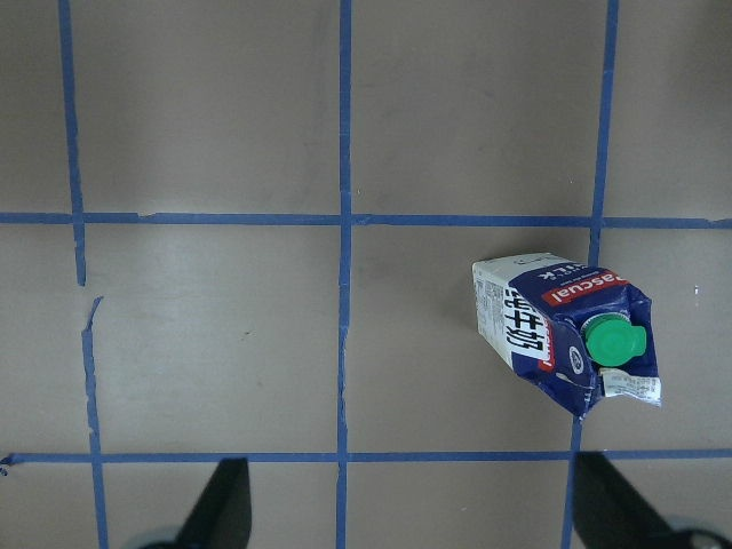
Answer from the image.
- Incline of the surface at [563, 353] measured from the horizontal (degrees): 78°
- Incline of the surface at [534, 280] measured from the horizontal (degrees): 86°
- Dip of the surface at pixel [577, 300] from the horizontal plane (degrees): 68°
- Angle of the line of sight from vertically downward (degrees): 10°
